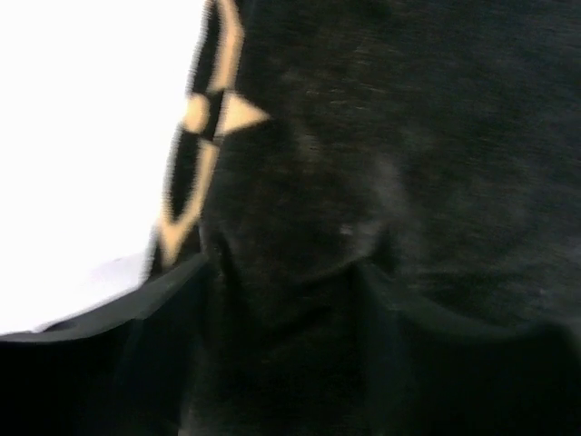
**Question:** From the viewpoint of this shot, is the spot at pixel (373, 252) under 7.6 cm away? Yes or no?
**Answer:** No

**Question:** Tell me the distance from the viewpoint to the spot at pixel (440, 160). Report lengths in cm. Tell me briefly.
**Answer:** It's roughly 14.8 cm from the lens.

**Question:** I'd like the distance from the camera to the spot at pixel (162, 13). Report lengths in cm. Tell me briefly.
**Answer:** The spot at pixel (162, 13) sits about 17.5 cm away.

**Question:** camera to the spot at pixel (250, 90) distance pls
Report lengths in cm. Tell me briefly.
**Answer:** Its depth is about 14.8 cm.

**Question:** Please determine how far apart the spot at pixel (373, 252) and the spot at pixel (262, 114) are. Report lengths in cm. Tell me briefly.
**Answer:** They're about 7.2 cm apart.

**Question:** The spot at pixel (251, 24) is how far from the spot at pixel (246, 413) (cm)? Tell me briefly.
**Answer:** Around 15.6 cm, point to point.

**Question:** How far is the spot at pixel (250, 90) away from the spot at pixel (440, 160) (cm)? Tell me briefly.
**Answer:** 8.5 cm

